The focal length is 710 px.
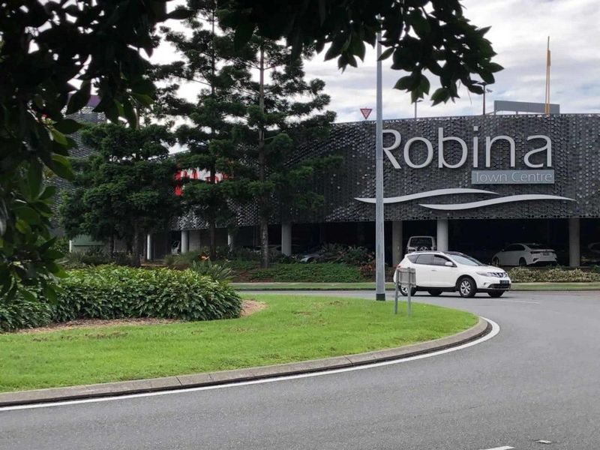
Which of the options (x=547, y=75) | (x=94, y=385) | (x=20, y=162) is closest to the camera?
(x=20, y=162)

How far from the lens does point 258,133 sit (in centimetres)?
3712

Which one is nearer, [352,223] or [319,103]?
[319,103]

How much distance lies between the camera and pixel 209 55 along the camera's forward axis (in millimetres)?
38750

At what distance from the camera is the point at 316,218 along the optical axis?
41594 millimetres

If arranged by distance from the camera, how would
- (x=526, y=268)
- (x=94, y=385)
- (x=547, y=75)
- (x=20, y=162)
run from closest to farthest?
(x=20, y=162) < (x=94, y=385) < (x=526, y=268) < (x=547, y=75)

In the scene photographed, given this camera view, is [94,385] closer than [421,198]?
Yes

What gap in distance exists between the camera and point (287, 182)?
36.6 m

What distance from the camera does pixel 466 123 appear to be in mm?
38906

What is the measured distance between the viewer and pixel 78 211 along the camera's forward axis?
4275cm

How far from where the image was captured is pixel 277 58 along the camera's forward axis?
3609 centimetres

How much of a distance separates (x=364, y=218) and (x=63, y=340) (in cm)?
3018

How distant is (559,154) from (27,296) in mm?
38280

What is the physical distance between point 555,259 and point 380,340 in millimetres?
29197

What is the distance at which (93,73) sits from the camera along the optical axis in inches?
122

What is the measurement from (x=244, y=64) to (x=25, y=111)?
115 ft

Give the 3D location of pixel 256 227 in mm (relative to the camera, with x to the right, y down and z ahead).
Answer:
(-3591, 215, 58344)

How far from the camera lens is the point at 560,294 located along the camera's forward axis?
85.6ft

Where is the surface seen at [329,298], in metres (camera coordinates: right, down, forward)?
(0.83, 2.06, 19.88)

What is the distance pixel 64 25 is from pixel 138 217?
1458 inches

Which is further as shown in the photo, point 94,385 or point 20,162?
point 94,385

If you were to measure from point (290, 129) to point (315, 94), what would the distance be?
7.40ft

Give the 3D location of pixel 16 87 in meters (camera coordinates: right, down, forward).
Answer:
(-1.15, -0.56, 2.90)
